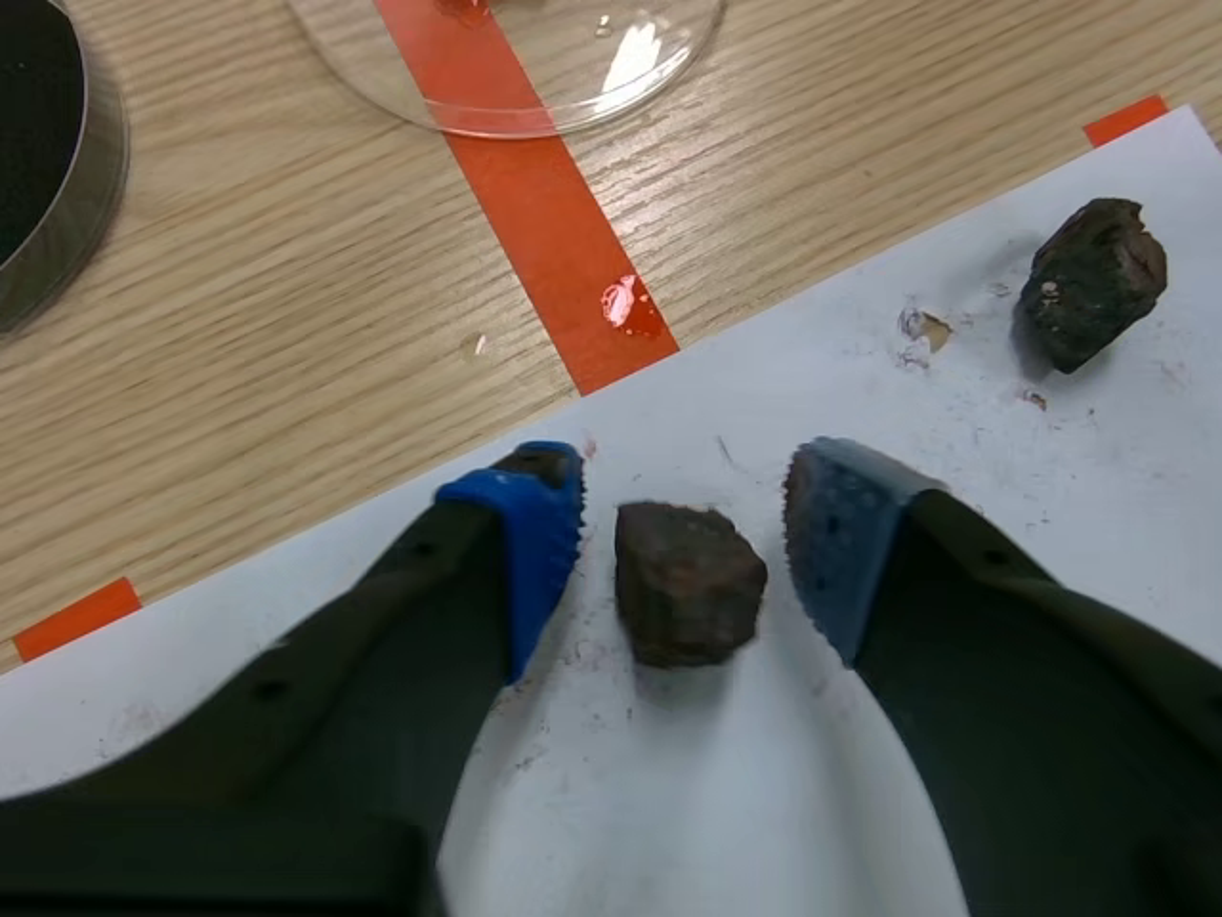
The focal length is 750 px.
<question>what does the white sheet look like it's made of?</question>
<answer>paper</answer>
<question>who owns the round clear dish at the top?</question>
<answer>Can't tell who owns the dish from the photo.</answer>
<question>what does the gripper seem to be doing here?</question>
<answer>picking up a brown rock-like lump</answer>
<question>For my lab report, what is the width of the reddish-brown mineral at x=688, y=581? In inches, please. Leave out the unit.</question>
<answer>1.0</answer>
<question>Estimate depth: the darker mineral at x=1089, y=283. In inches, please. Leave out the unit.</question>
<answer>4.9</answer>
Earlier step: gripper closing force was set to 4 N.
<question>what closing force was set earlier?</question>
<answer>4 N</answer>
